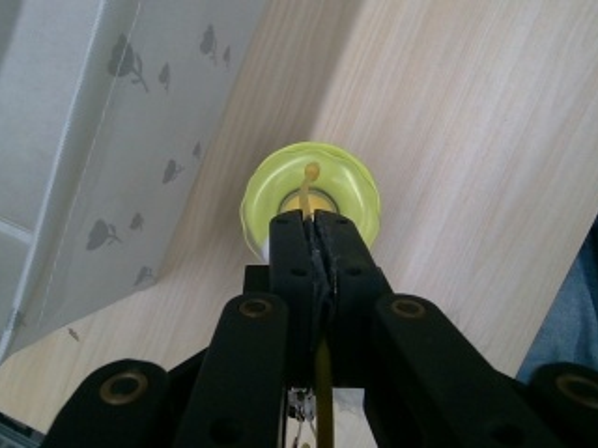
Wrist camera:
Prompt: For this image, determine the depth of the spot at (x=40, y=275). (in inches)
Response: Depth: 7.2 inches.

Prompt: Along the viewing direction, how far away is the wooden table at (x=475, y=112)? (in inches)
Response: Maybe 13.4 inches.

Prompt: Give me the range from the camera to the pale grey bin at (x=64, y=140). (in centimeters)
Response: That's 16.4 centimeters.

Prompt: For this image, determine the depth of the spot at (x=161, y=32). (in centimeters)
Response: Roughly 20.4 centimeters from the viewpoint.

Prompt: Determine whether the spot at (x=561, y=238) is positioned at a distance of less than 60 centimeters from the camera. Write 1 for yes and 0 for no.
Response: 1

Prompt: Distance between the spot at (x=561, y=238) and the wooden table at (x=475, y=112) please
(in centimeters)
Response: It comes to 12.4 centimeters.

